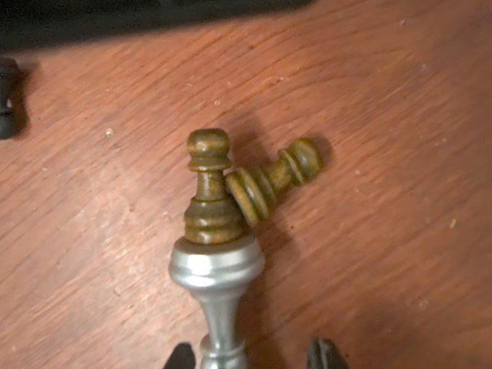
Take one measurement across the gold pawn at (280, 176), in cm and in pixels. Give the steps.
True span ≈ 2.7 cm
Edge pixels: (236, 202), (320, 155)
Apparent span = √((320 - 236)² + (202 - 155)²) = 96 px
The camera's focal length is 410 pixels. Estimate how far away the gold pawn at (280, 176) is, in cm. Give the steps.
Depth = focal length × true span / apparent span = 410 × 2.7 / 96 = 11.5 cm
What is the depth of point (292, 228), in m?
0.118
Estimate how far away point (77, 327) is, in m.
0.124
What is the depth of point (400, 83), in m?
0.119
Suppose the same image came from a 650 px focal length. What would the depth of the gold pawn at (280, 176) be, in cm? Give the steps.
Depth = focal length × true span / apparent span = 650 × 2.7 / 96 = 18.3 cm
